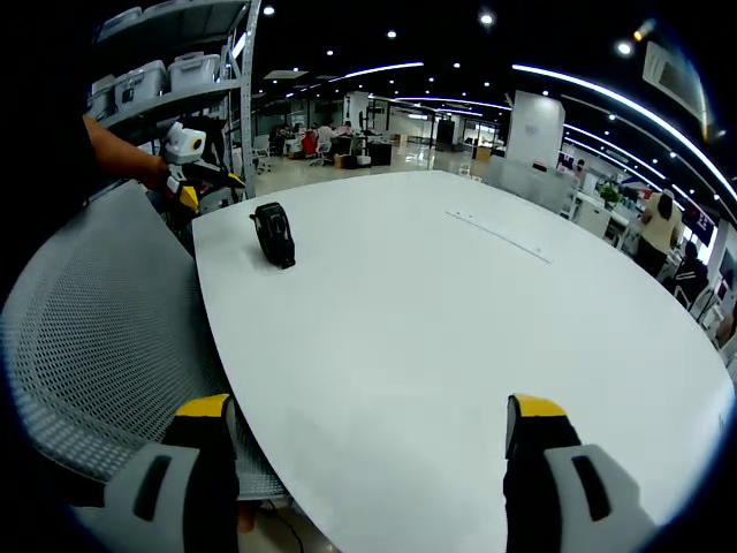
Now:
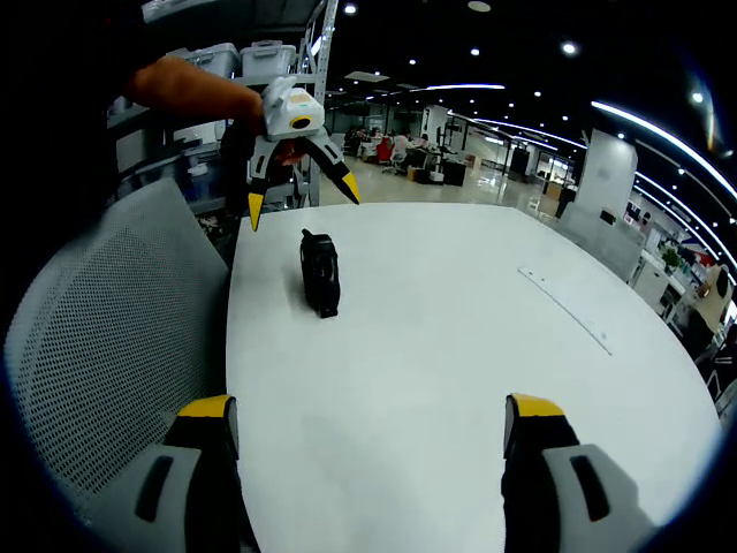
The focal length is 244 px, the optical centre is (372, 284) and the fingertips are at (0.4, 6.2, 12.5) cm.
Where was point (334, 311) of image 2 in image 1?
[293, 261]
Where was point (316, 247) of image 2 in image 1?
[268, 210]
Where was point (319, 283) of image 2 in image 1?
[276, 240]
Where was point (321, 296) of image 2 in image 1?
[279, 249]
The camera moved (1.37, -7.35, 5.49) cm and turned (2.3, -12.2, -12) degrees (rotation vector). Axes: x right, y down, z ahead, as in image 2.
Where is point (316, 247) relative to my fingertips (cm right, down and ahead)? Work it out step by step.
In image 1: (268, 210)
Lens distortion: too large to triangulate
Depth by eye: about 30.7 cm
Right of the camera: about -7.4 cm
Down from the camera: about -4.9 cm
Offset = (right, down, depth) - fingertips = (-7.4, -4.9, 30.7) - (0.4, 6.2, 12.5) = (-7.8, -11.1, 18.2) cm
Would the fingertips close on that exact spot? no
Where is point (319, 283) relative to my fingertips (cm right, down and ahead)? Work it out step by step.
In image 1: (276, 240)
Lens distortion: too large to triangulate
Depth by eye: about 31.0 cm
Right of the camera: about -6.9 cm
Down from the camera: about -0.1 cm
Offset = (right, down, depth) - fingertips = (-6.9, -0.1, 31.0) - (0.4, 6.2, 12.5) = (-7.3, -6.3, 18.5) cm
Would the fingertips close on that exact spot? no
